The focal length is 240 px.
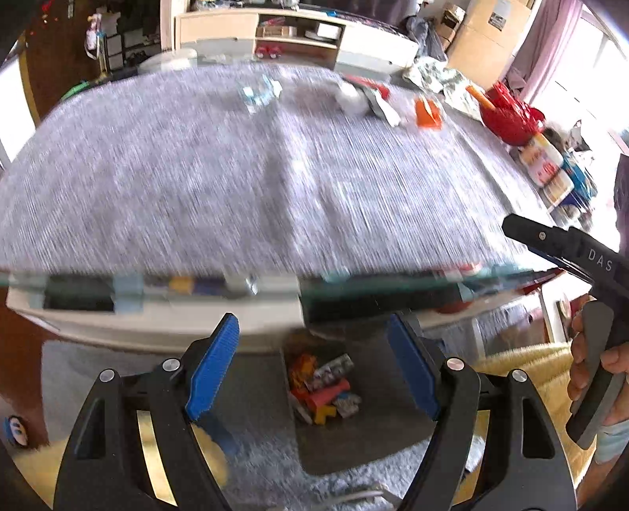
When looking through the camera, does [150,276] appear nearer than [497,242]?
Yes

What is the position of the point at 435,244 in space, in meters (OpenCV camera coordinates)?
(0.098, -0.009, 0.179)

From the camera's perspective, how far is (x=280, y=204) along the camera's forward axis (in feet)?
0.542

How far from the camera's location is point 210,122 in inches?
8.12

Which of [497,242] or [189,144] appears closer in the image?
[189,144]

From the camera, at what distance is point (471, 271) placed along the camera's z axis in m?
0.178

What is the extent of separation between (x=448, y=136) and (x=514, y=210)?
0.158m

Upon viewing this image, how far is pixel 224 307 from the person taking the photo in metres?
0.278

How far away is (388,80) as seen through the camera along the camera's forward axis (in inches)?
49.05

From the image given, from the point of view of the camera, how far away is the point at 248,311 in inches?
11.19

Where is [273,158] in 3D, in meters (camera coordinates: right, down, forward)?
(-0.034, -0.080, 0.190)

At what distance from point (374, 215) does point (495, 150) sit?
16.46 inches

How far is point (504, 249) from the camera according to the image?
0.660 ft

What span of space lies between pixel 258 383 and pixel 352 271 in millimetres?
393

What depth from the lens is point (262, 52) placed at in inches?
43.44

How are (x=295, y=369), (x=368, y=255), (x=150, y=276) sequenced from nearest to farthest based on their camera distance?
1. (x=150, y=276)
2. (x=368, y=255)
3. (x=295, y=369)

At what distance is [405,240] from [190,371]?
0.160 meters

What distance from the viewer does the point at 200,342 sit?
83 millimetres

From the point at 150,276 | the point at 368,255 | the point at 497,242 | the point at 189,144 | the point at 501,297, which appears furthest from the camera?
the point at 501,297

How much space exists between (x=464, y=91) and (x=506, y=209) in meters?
1.592

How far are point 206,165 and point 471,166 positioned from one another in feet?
1.096

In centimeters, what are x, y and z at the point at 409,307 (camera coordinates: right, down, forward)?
(14.3, 7.9, 34.2)

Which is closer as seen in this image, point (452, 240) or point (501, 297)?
point (452, 240)
